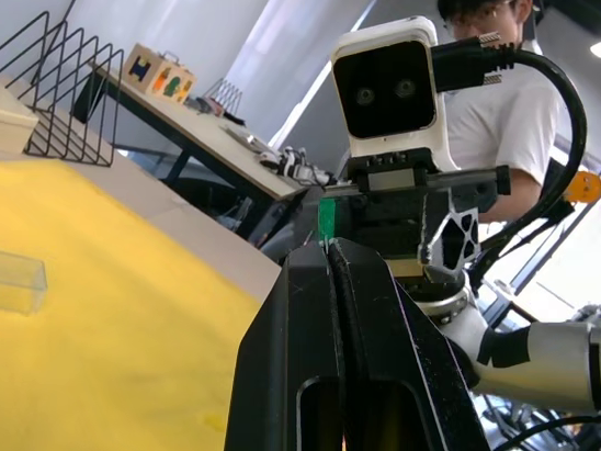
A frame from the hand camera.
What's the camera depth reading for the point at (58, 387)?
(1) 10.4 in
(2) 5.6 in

(1) 10.4 in

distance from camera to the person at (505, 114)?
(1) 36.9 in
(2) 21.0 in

(1) 36.9 in

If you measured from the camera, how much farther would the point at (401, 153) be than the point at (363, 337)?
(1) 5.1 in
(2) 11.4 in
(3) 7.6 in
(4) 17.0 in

(1) 5.1 in

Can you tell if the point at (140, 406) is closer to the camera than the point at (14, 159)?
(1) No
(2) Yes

(2) Yes

